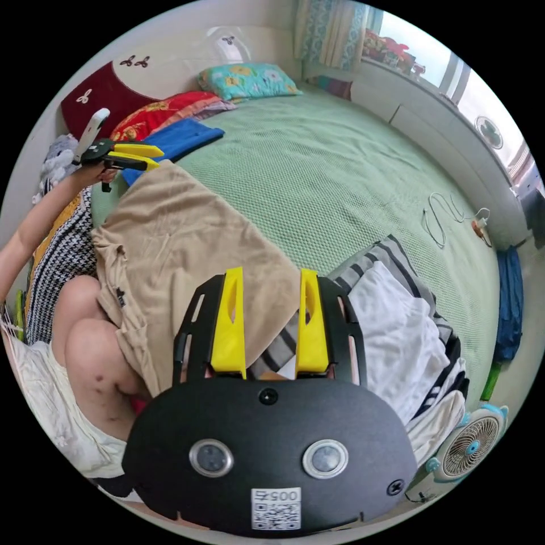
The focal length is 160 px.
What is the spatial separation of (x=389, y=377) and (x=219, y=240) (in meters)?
0.301

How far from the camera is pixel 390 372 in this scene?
13.6cm

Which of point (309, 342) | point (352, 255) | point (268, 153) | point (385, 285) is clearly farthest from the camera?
point (268, 153)

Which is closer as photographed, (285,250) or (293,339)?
(293,339)

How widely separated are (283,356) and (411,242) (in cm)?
33.8

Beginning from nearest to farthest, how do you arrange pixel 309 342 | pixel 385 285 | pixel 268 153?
pixel 309 342
pixel 385 285
pixel 268 153

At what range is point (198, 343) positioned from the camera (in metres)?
0.066

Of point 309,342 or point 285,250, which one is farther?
point 285,250

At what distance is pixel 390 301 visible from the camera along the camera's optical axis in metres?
0.164

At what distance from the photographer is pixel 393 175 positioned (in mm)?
346

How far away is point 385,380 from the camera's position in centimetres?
13.6

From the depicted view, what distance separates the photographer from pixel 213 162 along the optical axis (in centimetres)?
29.5

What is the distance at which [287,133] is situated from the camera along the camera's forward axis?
0.350 meters

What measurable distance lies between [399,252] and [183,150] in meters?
0.525

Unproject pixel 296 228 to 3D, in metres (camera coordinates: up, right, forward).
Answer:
(0.079, 0.037, 0.256)

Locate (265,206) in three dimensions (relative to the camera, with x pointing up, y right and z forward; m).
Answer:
(0.120, -0.015, 0.263)

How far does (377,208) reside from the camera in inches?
11.05

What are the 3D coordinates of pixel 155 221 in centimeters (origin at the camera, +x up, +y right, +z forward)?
(10.2, -22.5, 24.1)

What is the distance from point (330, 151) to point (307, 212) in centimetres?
24.4

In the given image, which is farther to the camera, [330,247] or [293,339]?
[330,247]

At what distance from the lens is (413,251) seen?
25.2 centimetres

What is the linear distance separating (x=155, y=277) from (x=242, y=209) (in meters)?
0.185

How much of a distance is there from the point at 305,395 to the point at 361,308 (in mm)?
152
